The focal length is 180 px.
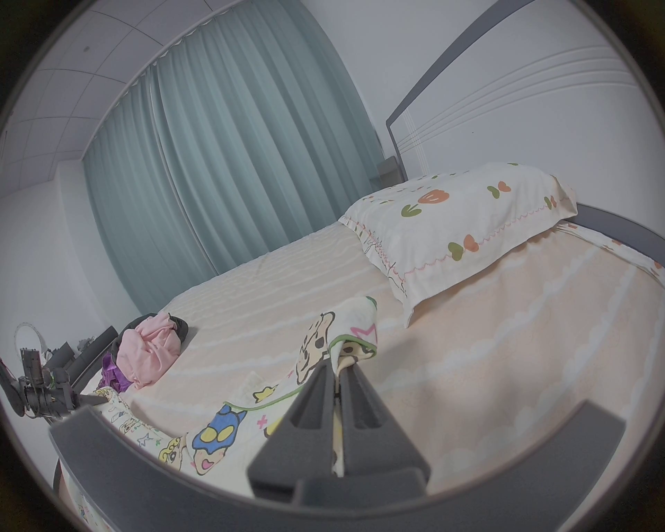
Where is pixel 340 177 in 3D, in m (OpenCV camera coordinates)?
(0.060, -0.672, 1.266)

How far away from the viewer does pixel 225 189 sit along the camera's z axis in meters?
1.207

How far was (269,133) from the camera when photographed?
1.079m

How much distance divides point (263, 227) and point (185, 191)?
78.5 centimetres

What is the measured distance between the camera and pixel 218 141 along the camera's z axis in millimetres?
1065

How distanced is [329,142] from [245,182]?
69.4 centimetres

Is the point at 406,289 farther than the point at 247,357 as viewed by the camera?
No

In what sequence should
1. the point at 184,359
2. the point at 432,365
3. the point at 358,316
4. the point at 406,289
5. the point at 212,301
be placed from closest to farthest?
1. the point at 358,316
2. the point at 432,365
3. the point at 406,289
4. the point at 184,359
5. the point at 212,301

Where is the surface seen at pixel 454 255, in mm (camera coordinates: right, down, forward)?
(144, -13, 186)

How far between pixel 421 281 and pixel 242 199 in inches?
55.90

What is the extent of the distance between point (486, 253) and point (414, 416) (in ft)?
0.665

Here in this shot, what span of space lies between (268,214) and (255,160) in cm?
42.0

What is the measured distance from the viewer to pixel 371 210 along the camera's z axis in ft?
1.523

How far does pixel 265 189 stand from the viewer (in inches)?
48.34

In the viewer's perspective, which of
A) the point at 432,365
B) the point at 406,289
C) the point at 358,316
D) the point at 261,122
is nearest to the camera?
the point at 358,316

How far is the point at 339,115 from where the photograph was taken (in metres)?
1.067

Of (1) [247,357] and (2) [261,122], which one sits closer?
(1) [247,357]

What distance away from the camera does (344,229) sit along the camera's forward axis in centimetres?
72.6

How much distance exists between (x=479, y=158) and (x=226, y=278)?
47.98 inches

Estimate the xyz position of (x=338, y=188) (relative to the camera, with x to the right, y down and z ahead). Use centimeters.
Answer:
(4.4, -58.5, 128.4)

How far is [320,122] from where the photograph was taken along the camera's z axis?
3.573 ft

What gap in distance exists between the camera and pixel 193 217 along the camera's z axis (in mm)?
1258

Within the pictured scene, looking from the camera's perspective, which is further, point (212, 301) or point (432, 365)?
point (212, 301)
